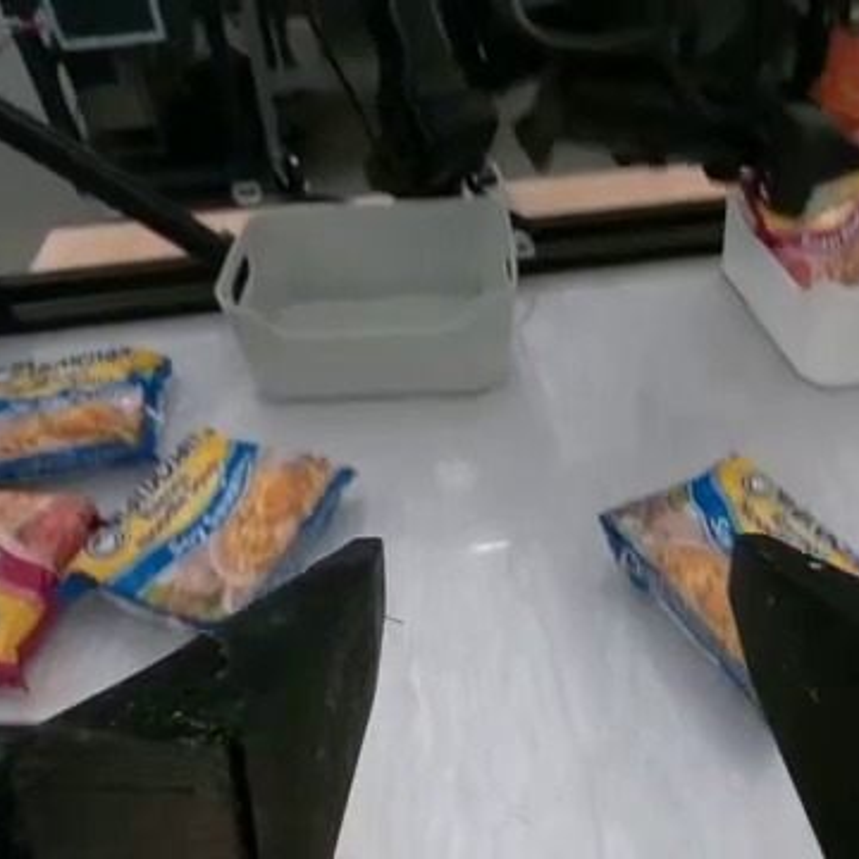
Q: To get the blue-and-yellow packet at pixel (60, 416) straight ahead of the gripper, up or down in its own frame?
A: Down
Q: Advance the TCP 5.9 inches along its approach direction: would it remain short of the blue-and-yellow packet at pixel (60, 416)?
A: Yes
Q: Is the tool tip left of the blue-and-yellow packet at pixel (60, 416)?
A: No
